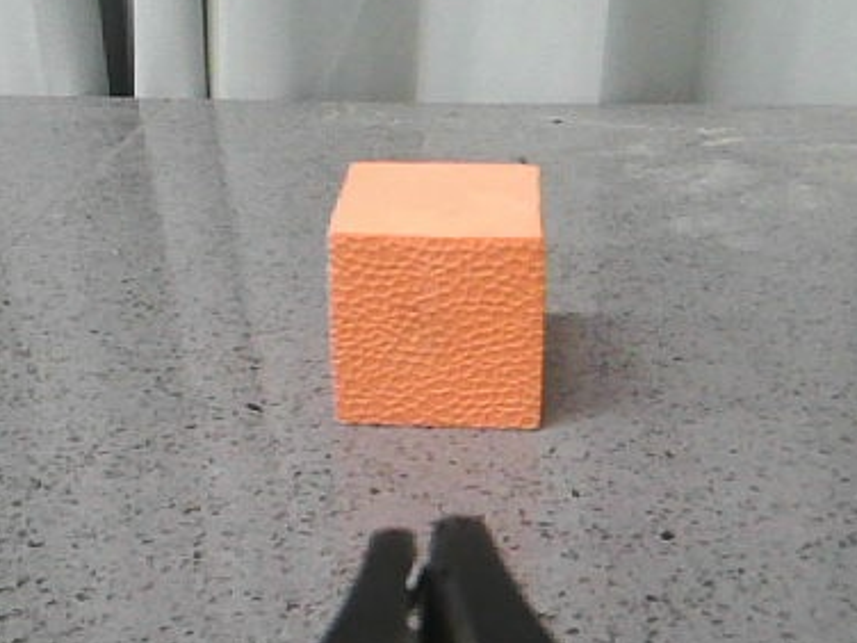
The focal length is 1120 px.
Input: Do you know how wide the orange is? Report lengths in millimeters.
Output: 59 millimetres
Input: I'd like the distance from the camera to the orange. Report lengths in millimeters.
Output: 307 millimetres
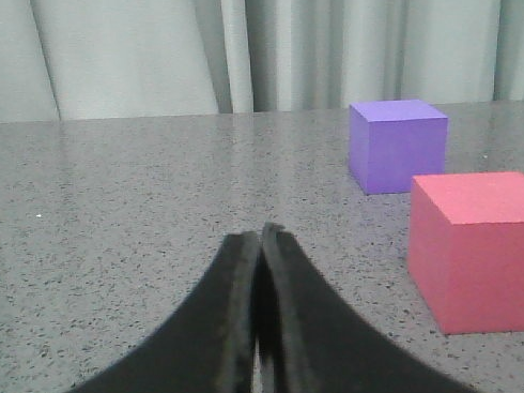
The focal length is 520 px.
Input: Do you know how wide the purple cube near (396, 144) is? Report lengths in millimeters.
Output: 78 millimetres
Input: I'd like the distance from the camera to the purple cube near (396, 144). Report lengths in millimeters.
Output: 396 millimetres
